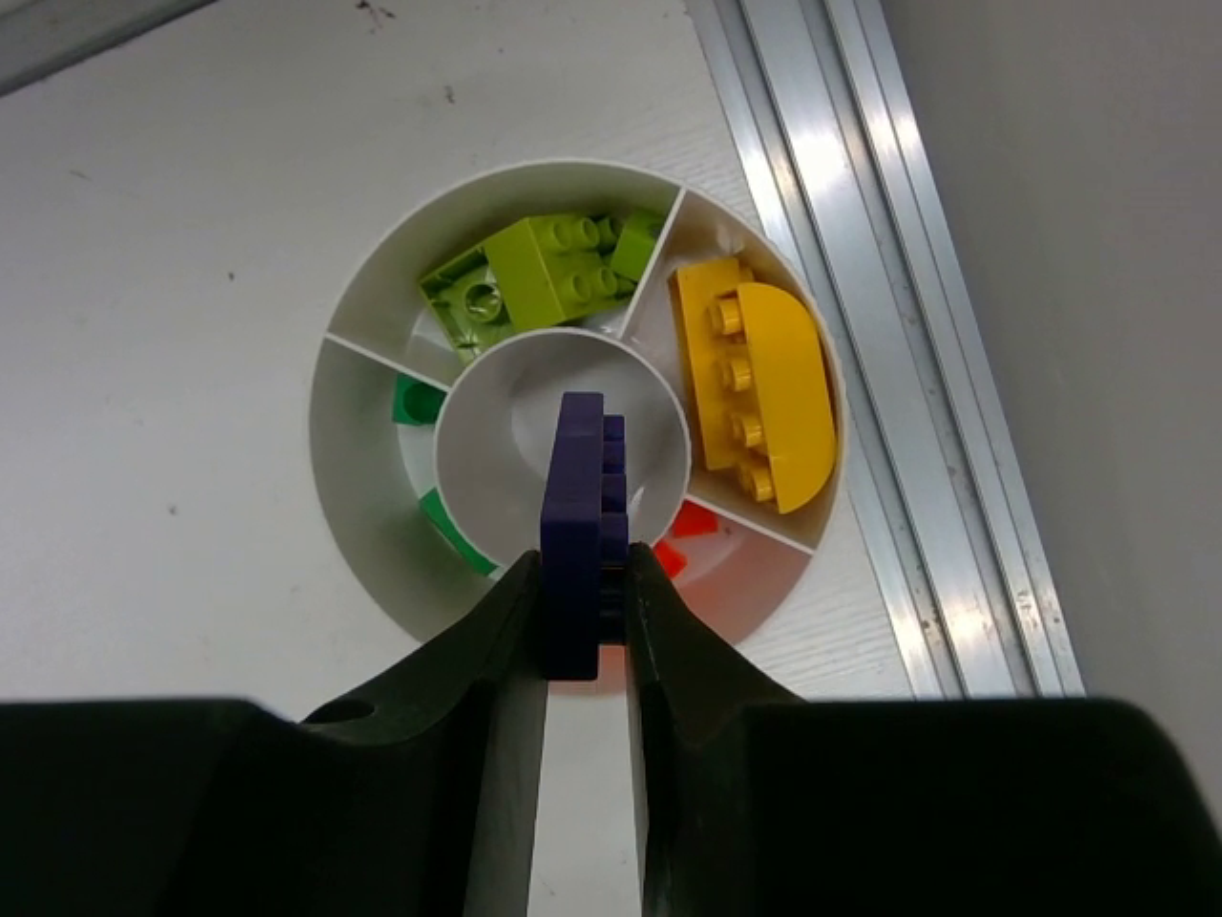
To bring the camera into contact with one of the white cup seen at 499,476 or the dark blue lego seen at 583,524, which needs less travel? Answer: The dark blue lego
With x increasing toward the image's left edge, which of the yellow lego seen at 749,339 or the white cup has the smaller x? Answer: The yellow lego
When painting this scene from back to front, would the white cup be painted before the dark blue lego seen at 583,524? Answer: Yes
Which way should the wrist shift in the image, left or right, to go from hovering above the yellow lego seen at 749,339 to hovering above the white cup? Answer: Left
